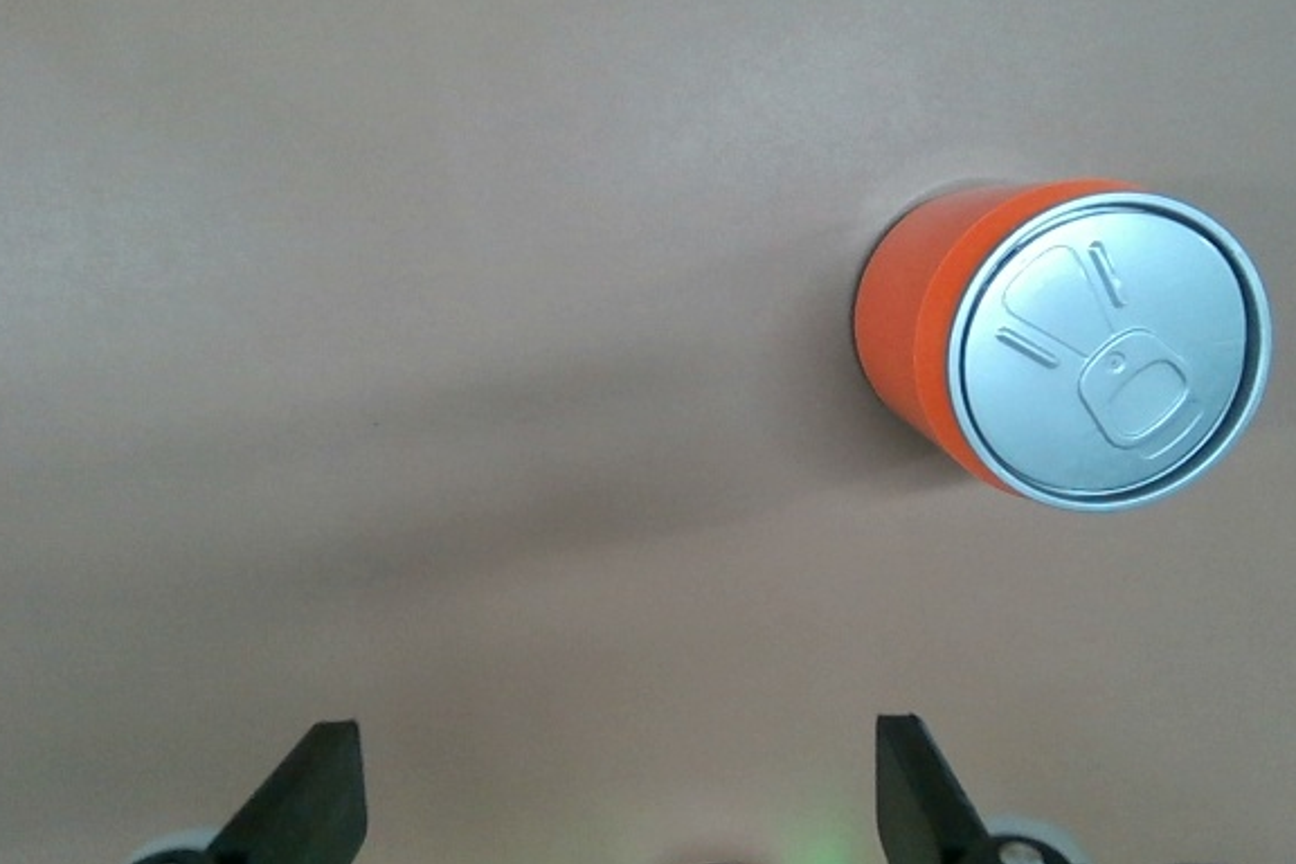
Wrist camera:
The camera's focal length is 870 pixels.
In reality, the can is 16.7 cm wide.
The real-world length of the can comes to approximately 23.9 cm.
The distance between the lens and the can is 43.2 cm.
